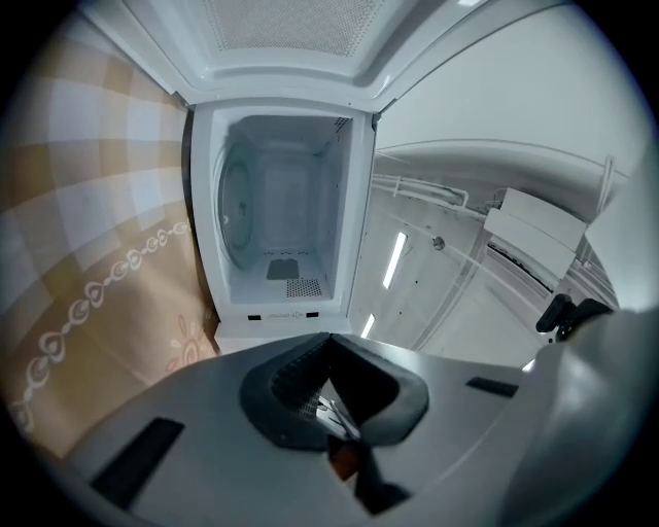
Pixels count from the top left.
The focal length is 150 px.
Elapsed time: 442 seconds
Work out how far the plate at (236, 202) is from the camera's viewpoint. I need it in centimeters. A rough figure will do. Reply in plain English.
I'd say 26 cm.
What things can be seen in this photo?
There is an open white microwave, a glass turntable, a checked cloth, bright lights, a white box-shaped unit and part of a grey gripper.
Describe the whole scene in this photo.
A wide-angle view turned on its side shows an open white microwave with a round glass turntable inside and no food in it. A tan and white checked cloth is on the left, and a pale room with bright ceiling lights is on the right. A grey gripper with a dark opening fills the bottom of the view.
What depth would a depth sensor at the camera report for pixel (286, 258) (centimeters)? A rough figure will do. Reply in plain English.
Approximately 41 cm.
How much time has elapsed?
442 seconds have elapsed.
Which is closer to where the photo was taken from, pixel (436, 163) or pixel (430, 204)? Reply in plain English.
Pixel (436, 163) is closer to the camera.
